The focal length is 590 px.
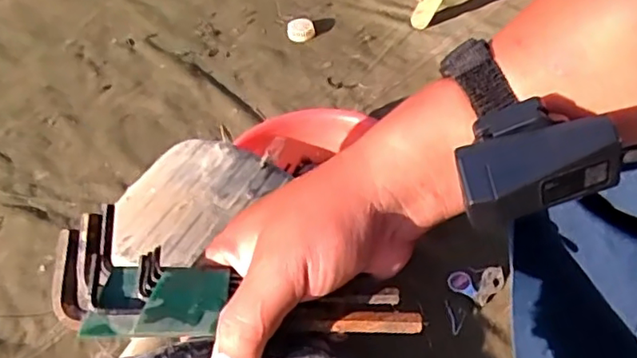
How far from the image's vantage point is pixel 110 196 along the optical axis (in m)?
0.89

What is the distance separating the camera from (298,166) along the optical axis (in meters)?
0.88

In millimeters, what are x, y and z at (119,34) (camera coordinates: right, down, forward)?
(-380, -277, 1189)

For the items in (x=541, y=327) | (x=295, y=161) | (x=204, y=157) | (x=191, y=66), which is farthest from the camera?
(x=191, y=66)

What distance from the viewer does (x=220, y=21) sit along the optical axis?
46.87 inches

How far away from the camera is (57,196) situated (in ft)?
2.99

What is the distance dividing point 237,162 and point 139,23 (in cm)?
71.7

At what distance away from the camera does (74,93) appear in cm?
108.1

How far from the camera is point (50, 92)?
1078mm

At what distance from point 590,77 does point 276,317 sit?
0.18 metres

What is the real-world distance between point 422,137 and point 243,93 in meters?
0.83

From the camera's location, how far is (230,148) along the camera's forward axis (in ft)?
1.96

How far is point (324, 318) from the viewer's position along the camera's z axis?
0.979 feet

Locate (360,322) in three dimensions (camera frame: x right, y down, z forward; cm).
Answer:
(2.1, 7.3, 30.0)

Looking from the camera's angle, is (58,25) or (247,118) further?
(58,25)

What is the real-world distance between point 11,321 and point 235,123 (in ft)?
1.42

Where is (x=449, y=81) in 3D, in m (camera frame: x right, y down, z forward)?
(0.064, -0.047, 0.284)

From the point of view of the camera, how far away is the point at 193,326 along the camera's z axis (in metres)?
0.28

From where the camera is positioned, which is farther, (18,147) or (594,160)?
(18,147)

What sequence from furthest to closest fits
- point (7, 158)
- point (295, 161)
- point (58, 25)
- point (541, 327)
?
point (58, 25) > point (7, 158) > point (295, 161) > point (541, 327)

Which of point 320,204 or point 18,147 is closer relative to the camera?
point 320,204

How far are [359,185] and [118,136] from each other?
0.82 meters

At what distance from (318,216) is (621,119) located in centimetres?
15.1
